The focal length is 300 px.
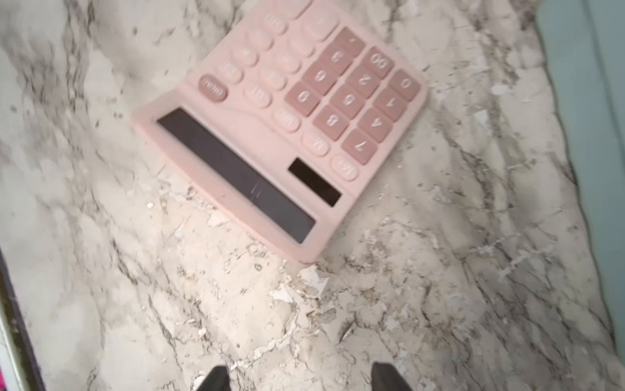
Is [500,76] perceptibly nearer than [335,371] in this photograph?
No

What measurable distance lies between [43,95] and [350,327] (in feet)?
0.798

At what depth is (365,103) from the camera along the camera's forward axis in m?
0.186

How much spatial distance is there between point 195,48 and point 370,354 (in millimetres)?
217

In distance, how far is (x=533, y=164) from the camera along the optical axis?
0.209 m

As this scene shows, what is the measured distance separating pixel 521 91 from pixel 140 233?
0.268 metres

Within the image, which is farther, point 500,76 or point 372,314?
point 500,76

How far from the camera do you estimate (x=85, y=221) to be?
6.98 inches

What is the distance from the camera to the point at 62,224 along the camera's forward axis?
17.6 centimetres

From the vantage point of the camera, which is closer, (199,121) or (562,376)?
(199,121)

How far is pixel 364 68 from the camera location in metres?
0.193

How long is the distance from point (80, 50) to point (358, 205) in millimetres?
208

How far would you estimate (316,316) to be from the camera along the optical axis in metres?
0.181

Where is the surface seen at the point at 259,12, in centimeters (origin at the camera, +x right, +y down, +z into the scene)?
(-3.4, -10.7, 19.4)

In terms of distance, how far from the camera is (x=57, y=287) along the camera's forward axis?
0.171 m

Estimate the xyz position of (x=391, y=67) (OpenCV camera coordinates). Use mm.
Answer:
(49, -74, 196)

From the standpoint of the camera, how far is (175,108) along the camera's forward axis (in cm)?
16.3

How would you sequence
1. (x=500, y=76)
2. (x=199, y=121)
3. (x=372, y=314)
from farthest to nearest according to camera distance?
(x=500, y=76) → (x=372, y=314) → (x=199, y=121)

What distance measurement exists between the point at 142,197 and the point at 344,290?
14.0cm

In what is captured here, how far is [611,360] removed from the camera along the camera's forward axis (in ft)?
0.635

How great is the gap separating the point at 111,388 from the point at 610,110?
33.8 centimetres

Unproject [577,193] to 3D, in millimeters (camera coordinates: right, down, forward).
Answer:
(176, 0, 209)

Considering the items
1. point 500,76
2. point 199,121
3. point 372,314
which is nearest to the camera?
point 199,121
